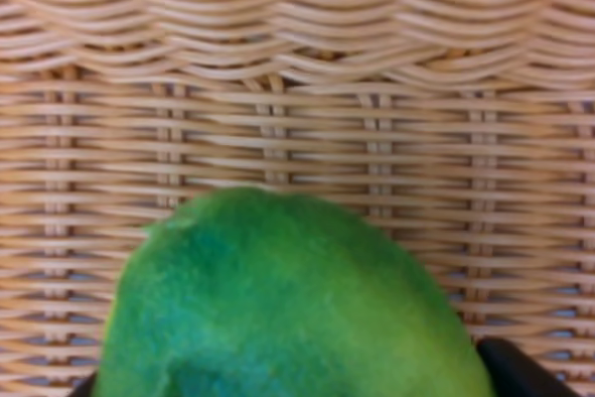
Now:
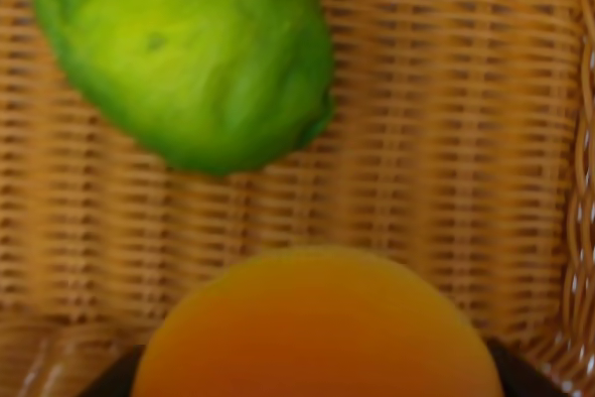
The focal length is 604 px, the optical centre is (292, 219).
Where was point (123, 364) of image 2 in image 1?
on the gripper
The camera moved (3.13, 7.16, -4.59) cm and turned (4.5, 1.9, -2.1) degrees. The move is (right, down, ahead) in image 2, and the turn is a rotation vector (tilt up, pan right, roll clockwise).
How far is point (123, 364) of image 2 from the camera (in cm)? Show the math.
In image 1: it moves with the camera, so can't triangulate
Estimated depth ~ 11.6 cm
